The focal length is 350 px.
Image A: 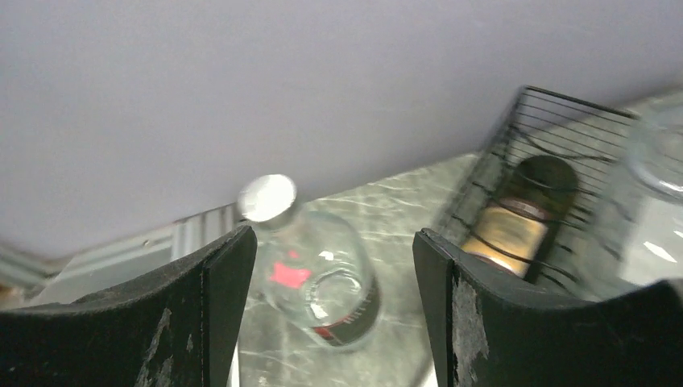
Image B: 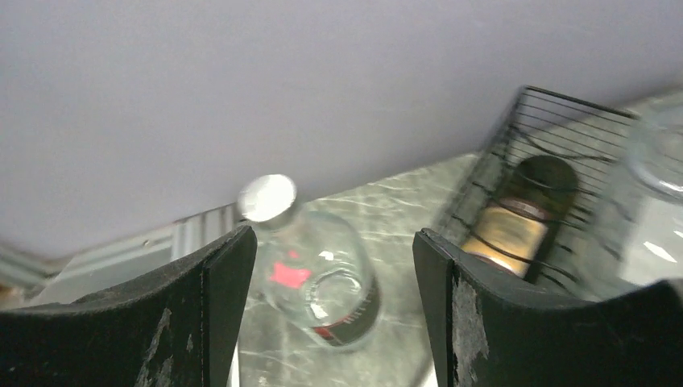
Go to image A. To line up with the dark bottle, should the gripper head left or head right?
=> Right
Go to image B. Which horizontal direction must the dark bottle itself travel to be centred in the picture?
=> Left
